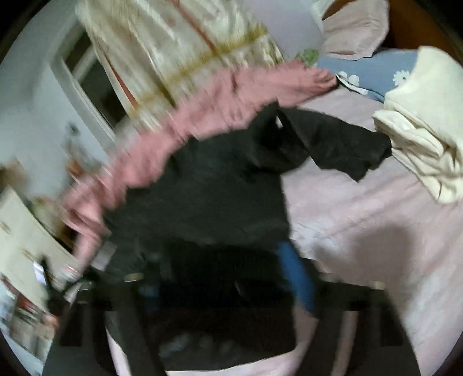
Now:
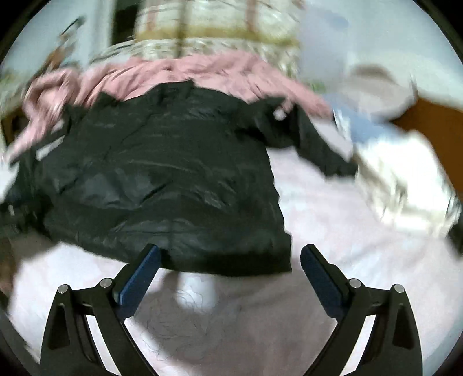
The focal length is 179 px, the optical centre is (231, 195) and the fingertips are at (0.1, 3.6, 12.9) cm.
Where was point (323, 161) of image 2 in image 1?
[346, 157]
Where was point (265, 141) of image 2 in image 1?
[275, 171]
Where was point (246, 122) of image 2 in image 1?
[245, 163]
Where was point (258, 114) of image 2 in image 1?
[250, 148]
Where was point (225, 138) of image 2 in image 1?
[239, 188]
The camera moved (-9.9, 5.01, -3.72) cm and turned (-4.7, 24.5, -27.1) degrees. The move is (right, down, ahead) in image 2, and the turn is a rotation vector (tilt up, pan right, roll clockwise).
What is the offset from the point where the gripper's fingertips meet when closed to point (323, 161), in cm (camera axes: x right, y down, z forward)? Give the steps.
In image 1: (346, 157)
Lens distortion: large, but it mostly cancels out here
Without the rotation = (346, 157) rotated by (4.7, -24.5, 27.1) degrees = (266, 181)
Disparity in x = 266 − 323 = -57 px
Pixels from centre = 266 − 231 = 35 px
Depth = (focal length × move right − pixels from centre × move ahead) ÷ disparity = (179 × (-9.9) − 35 × (-3.72)) ÷ (-57) = (-1772.1 − (-130.2)) ÷ (-57) = -1641.9 ÷ (-57) = 28.8 cm
Right of the camera ≈ 16.8 cm
Down from the camera ≈ -6.1 cm
From the fingertips = (right, down, depth) − fingertips = (16.8, -6.1, 28.8) − (0.1, 3.6, 12.9) = (16.7, -9.7, 15.9) cm
Is that point where the fingertips would close? no
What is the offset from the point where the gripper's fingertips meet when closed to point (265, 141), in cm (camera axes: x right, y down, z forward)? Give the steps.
In image 1: (275, 171)
Lens distortion: small
Without the rotation = (275, 171) rotated by (4.7, -24.5, 27.1) degrees = (210, 162)
Disparity in x = 210 − 265 = -55 px
Pixels from centre = 210 − 231 = -21 px
Depth = (focal length × move right − pixels from centre × move ahead) ÷ disparity = (179 × (-9.9) − (-21) × (-3.72)) ÷ (-55) = (-1772.1 − 78.12) ÷ (-55) = -1850.22 ÷ (-55) = 33.6 cm
Right of the camera ≈ 6.8 cm
Down from the camera ≈ -10.6 cm
From the fingertips = (right, down, depth) − fingertips = (6.8, -10.6, 33.6) − (0.1, 3.6, 12.9) = (6.7, -14.2, 20.7) cm
Is that point where the fingertips would close? no
